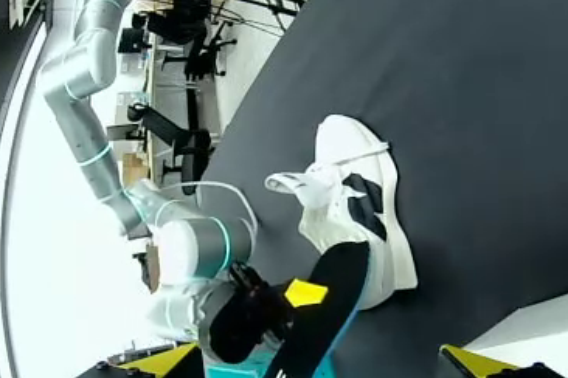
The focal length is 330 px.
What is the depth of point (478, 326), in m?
0.349
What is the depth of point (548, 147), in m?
0.269
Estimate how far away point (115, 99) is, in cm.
340.1
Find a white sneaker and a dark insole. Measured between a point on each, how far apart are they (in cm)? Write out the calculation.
White sneaker: at (346, 192), depth ≈ 42.2 cm
Dark insole: at (343, 267), depth ≈ 36.4 cm
Gap across the image ≈ 9.0 cm
Depth gap = 42.2 - 36.4 = 5.8 cm
Total distance = √(gap across the image² + depth gap²) = √(9.0² + 5.8²) = 10.7 cm
